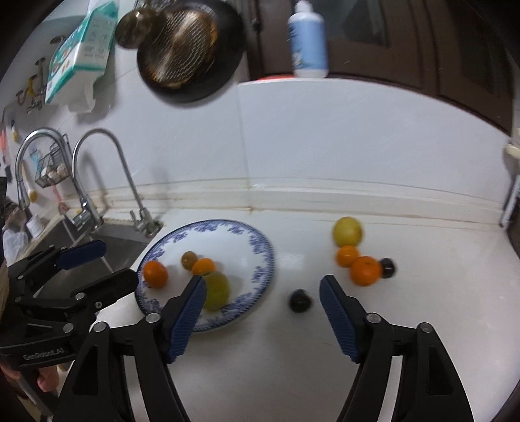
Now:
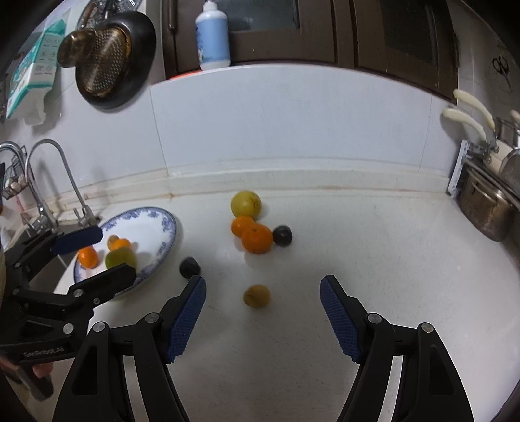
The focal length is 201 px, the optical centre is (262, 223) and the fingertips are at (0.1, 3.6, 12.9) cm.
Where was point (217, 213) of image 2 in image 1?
[307, 234]
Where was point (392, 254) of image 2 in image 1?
[466, 289]
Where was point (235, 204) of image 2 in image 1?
[338, 230]
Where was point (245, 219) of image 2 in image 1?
[352, 249]
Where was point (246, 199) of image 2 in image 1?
[352, 227]
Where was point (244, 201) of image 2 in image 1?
[350, 229]
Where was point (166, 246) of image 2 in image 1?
[265, 272]
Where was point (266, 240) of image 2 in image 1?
[375, 274]
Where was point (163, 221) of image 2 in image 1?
[251, 240]
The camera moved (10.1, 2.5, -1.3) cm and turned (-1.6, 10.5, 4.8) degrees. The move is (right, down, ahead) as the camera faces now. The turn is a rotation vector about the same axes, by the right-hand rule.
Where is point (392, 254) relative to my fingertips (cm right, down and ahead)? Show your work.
Same point in image 1: (466, 289)
Lens distortion: too large to triangulate
Estimated depth ≈ 24.7 cm
Right of the camera ≈ 19.0 cm
Down from the camera ≈ 4.6 cm
Offset = (right, down, depth) − fingertips = (19.0, 4.6, 24.7) − (0.1, 3.6, 12.9) = (18.9, 1.0, 11.8) cm
Would the fingertips close on that exact spot? no
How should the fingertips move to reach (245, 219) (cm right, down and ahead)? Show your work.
Same point in image 1: (352, 249)
Lens distortion: too large to triangulate
Estimated depth ≈ 28.4 cm
Right of the camera = (x − centre x) × depth / focal length = (245 − 262) × 28.4 / 201 = -2.4 cm
Down from the camera = (y − centre y) × depth / focal length = (219 − 223) × 28.4 / 201 = -0.6 cm
Offset = (right, down, depth) − fingertips = (-2.4, -0.6, 28.4) − (0.1, 3.6, 12.9) = (-2.5, -4.2, 15.5) cm
Would the fingertips close on that exact spot? no
